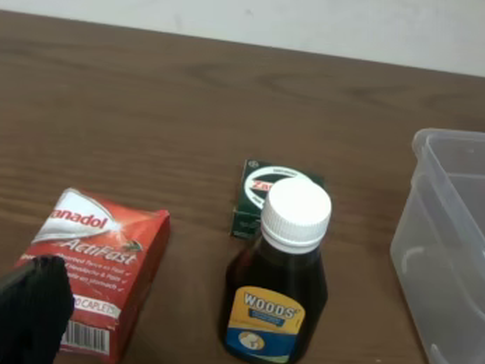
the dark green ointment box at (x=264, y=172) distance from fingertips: 0.25 m
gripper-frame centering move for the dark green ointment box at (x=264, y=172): 0.01 m left, 0.12 m down
